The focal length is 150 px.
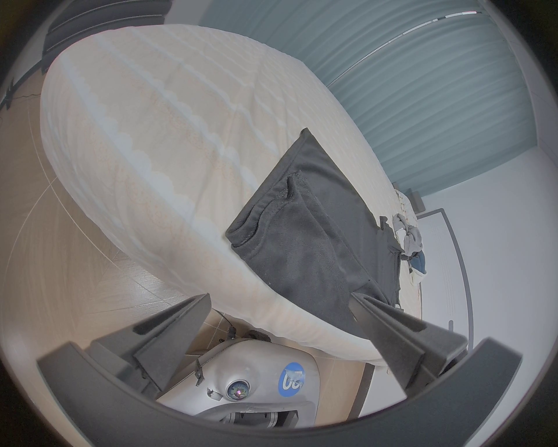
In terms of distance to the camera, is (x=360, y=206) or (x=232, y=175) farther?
(x=360, y=206)

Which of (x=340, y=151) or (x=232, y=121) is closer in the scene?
(x=232, y=121)

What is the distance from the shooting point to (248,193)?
15.3 centimetres

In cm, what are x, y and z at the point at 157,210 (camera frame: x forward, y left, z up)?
(10.1, 9.6, 1.1)

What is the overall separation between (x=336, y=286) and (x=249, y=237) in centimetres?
14.3

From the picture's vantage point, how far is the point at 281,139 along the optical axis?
223 mm

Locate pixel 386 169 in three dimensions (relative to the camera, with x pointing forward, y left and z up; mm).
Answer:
(1483, -1283, 644)

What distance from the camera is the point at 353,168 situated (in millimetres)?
437

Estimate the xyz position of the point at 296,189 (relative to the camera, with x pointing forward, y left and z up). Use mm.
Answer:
(179, -22, 42)

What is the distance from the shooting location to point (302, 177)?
0.647 ft

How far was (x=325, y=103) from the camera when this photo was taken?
53.5 cm

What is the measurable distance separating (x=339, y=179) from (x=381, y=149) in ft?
5.27

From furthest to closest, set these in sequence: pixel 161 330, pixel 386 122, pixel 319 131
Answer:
pixel 386 122
pixel 319 131
pixel 161 330

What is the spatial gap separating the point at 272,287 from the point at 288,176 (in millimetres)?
135

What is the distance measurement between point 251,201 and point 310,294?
0.12 metres

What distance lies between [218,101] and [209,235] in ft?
0.59

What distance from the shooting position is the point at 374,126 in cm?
119.7

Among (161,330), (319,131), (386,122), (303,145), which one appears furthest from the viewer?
(386,122)

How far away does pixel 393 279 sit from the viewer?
0.42 m

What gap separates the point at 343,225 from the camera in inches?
10.35

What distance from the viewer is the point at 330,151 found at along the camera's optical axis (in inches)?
13.64

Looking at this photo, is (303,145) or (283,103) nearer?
(303,145)

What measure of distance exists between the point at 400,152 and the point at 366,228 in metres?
1.66
